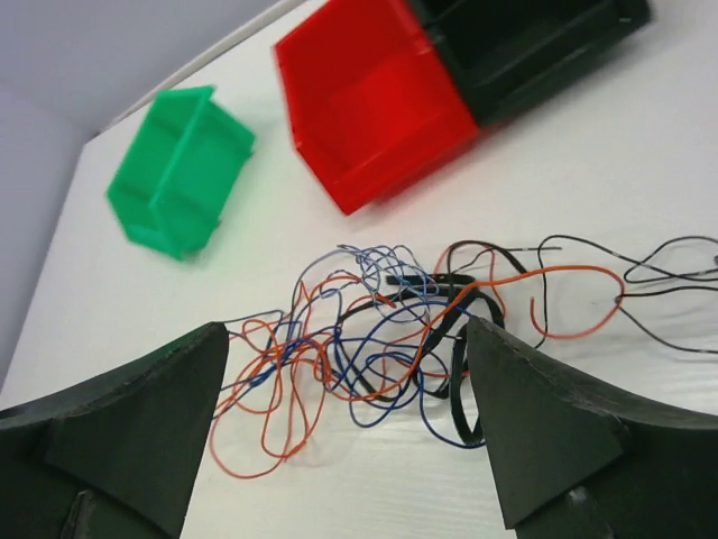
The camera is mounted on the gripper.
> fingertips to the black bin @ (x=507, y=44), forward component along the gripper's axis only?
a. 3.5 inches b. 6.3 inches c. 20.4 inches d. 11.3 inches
d
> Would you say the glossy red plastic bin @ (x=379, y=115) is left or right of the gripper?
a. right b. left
a
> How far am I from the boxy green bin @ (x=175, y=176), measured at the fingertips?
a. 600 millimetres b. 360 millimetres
b
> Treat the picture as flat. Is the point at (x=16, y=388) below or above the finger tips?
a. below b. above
a
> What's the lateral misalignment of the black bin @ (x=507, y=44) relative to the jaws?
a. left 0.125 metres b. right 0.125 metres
b
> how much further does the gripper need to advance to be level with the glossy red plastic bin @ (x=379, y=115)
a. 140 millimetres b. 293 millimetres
b
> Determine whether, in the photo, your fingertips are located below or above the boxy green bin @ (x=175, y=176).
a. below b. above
a
